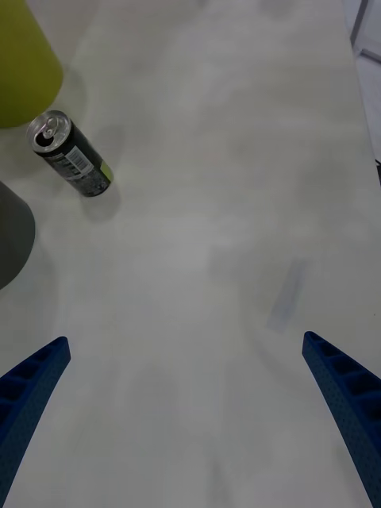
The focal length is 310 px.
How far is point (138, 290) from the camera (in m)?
0.362
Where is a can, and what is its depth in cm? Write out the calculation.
Location: (55, 138)
Opposite edges: (35, 118), (106, 189)
Size in pixels = √((106 - 35)² + (189 - 118)²) = 100 px
Actual size ≈ 11.1 cm
Distance from the camera = focal length × actual size / size in pixels = 310 × 11.1 / 100 = 34.4 cm
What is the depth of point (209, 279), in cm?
34.8
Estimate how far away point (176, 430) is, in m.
0.310
